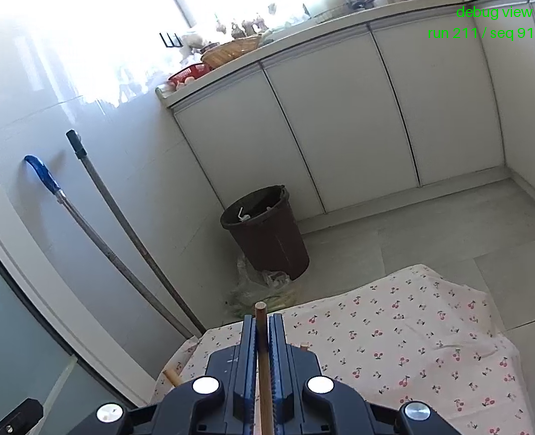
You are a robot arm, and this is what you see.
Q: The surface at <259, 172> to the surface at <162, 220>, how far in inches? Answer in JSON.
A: {"result_in": 17.2}
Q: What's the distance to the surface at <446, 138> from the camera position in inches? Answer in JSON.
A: {"result_in": 39.0}
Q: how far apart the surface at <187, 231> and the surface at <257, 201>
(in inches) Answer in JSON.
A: {"result_in": 11.8}
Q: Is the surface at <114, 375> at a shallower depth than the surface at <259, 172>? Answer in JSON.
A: {"result": true}
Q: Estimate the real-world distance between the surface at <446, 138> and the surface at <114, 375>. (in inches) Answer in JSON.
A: {"result_in": 48.7}
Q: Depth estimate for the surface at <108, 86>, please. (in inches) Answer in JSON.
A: {"result_in": 33.2}
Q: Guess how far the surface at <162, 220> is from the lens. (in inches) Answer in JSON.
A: {"result_in": 37.3}
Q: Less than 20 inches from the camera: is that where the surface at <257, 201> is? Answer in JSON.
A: {"result": false}
